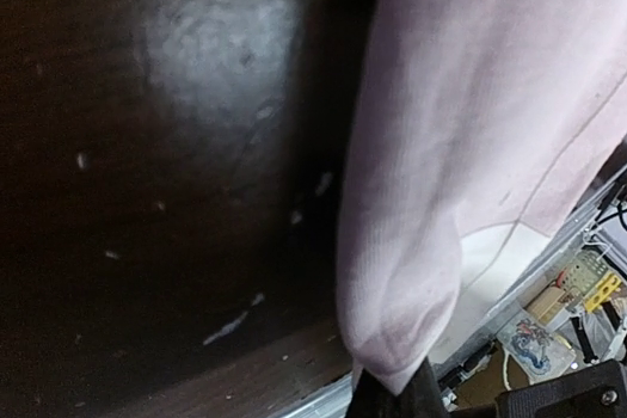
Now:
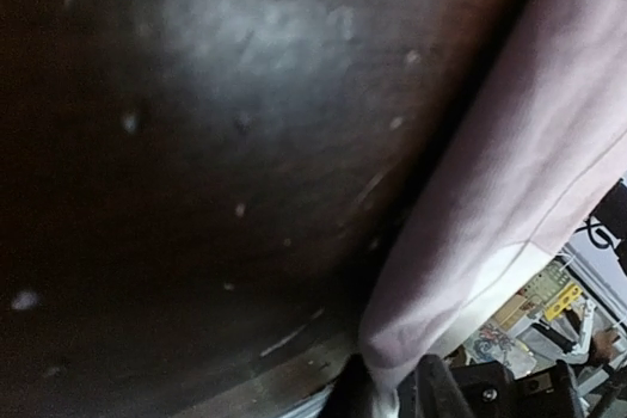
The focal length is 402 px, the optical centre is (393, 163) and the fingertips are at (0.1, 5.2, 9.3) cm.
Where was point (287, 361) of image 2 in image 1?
[248, 354]
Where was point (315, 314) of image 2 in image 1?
[255, 300]
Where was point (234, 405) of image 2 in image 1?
[201, 402]
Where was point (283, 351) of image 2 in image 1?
[233, 342]
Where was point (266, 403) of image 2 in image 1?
[247, 401]
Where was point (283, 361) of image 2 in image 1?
[243, 354]
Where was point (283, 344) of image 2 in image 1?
[228, 332]
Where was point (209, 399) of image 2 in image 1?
[159, 393]
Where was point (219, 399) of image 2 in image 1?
[174, 394]
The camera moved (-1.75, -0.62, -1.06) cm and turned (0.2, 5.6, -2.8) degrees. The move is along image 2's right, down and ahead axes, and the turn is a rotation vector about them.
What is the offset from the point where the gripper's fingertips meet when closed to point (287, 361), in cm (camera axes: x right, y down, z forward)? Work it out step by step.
Same point in image 1: (248, 354)
Lens distortion: too large to triangulate
Estimated depth ~ 8.9 cm
Right of the camera ~ -2.6 cm
Down from the camera ~ 4.9 cm
Offset = (right, down, depth) - fingertips = (-2.6, 4.9, 8.9) - (0.1, 5.2, 9.3) = (-2.7, -0.3, -0.4) cm
Would closing now pinch that exact spot? maybe
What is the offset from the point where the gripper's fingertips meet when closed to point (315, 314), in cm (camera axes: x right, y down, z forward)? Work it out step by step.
Same point in image 1: (255, 300)
Lens distortion: significant, but it mostly cancels in the depth
With the camera's turn undone = (255, 300) rotated by (-0.2, -5.6, 2.8) degrees = (202, 299)
Shift in x = 202 - 315 = -113 px
Pixels from centre = 202 - 393 = -191 px
Depth = (focal length * move right - pixels from centre * move ahead) / shift = (402 * (-1.75) - (-191) * (-1.06)) / (-113) = (-703.5 - 202.46) / (-113) = -905.96 / (-113) = 8.0 cm
Right of the camera ~ -1.7 cm
Down from the camera ~ 3.2 cm
Offset = (right, down, depth) - fingertips = (-1.7, 3.2, 8.0) - (0.1, 5.2, 9.3) = (-1.8, -2.0, -1.3) cm
Would closing now pinch that exact spot? no
